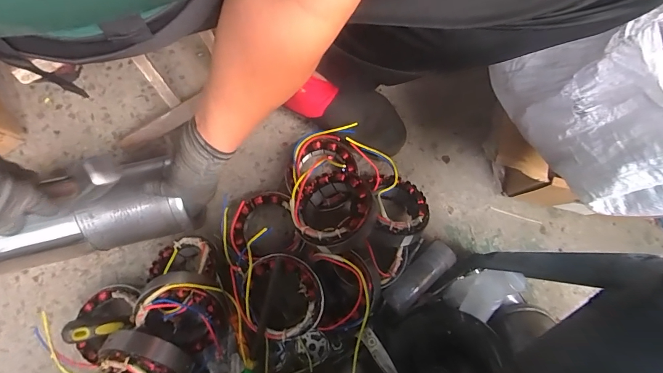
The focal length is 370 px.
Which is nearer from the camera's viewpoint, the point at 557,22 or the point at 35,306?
the point at 557,22

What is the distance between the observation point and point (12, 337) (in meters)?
0.569

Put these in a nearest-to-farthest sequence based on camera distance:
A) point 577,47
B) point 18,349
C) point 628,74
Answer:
1. point 628,74
2. point 577,47
3. point 18,349

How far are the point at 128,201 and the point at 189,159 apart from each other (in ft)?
0.401

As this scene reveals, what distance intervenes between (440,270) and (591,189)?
0.859 ft

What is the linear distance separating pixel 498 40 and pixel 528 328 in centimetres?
40.3

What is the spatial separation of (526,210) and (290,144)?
412mm

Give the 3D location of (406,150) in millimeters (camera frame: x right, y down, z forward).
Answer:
(130, -62, 631)

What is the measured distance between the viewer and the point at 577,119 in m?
0.343

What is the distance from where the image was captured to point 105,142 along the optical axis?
0.628 meters

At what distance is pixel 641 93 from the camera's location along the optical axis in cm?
30.4

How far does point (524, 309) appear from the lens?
1.726 ft

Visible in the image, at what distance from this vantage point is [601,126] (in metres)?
0.332

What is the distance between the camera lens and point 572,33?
0.935ft

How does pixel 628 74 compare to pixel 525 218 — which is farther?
pixel 525 218

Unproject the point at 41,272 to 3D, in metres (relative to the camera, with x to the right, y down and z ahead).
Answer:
(-0.467, 0.139, 0.590)

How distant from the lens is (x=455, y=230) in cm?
60.6

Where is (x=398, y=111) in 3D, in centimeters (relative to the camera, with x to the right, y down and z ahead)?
(11.5, -12.9, 62.9)

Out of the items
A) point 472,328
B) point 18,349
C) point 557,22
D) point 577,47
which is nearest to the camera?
point 557,22

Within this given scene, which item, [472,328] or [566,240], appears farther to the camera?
[566,240]

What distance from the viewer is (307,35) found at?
26.1 cm

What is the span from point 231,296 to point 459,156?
0.424 metres

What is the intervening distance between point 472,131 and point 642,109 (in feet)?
0.938
